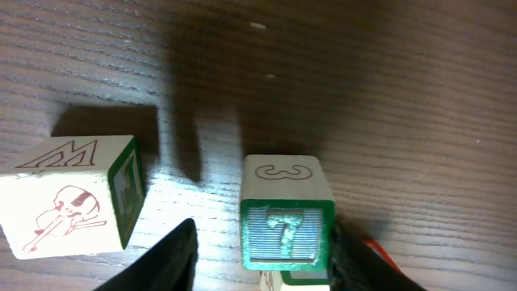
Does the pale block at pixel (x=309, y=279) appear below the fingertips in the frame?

yes

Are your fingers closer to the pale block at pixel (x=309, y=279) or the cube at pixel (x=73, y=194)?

the pale block

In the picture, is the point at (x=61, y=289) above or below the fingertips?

below

